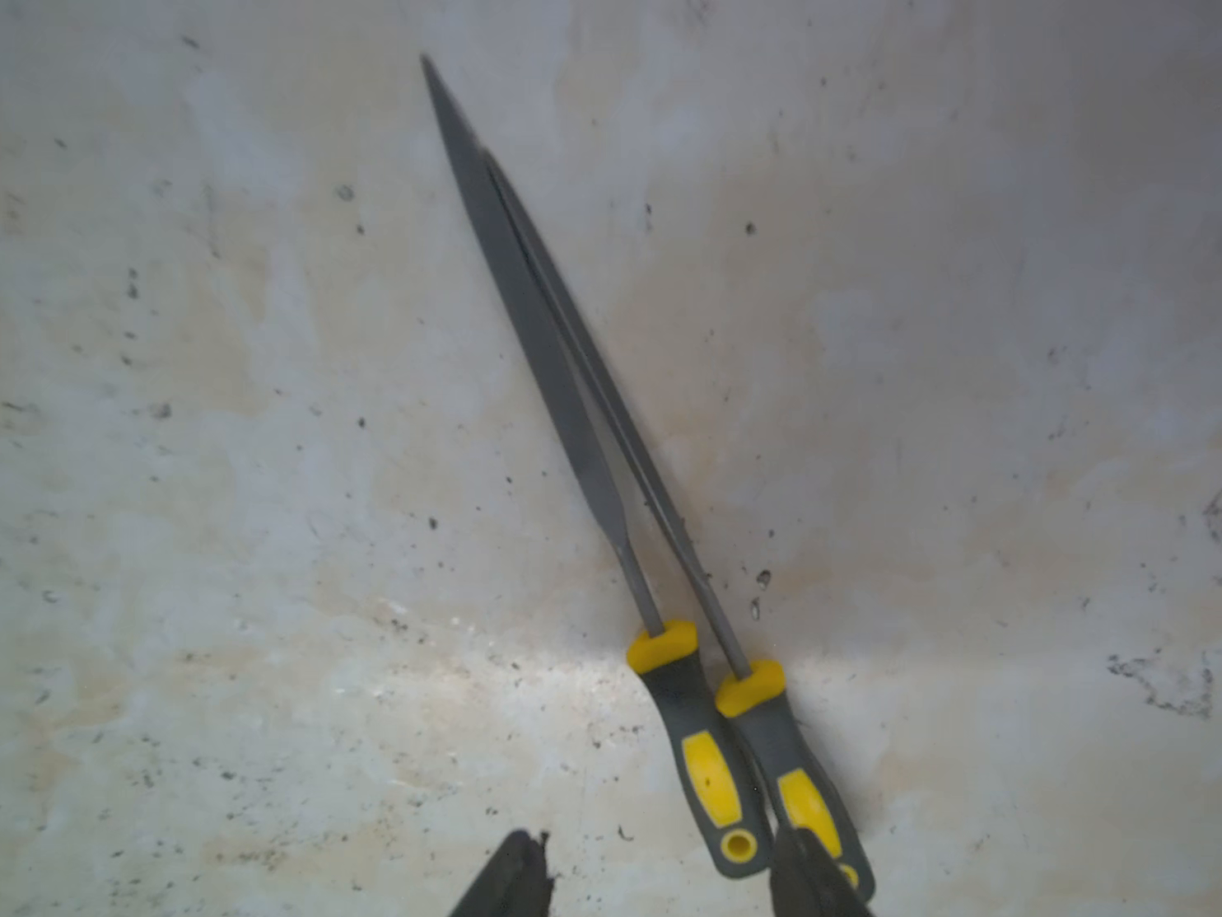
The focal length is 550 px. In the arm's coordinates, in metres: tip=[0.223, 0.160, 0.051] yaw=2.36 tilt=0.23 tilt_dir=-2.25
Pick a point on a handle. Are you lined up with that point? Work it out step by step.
Handle: at (714, 770)
Where the gripper would land: (669, 718)
Gap right in the picture ≈ 0.011 m
Gap up in the picture ≈ -0.012 m
Picture right, in the arm's axes = (cos(yaw), sin(yaw)) = (cos(2.36), sin(2.36)) = (-0.710, 0.704)
Picture up, in the arm's axes = (-sin(yaw), cos(yaw)) = (-0.704, -0.710)
Move = gap right × picture right + gap up × picture up = 0.011 × (-0.710, 0.704) + (-0.012) × (-0.704, -0.710) = (0.001, 0.016) m
Target = tip + move = (0.223, 0.160) + (0.001, 0.016) = (0.224, 0.176) m
Length of the move = √(0.001² + 0.016²) = 0.016 m
Lined up (within 0.02 m)? 0.016 < 0.02, so yes
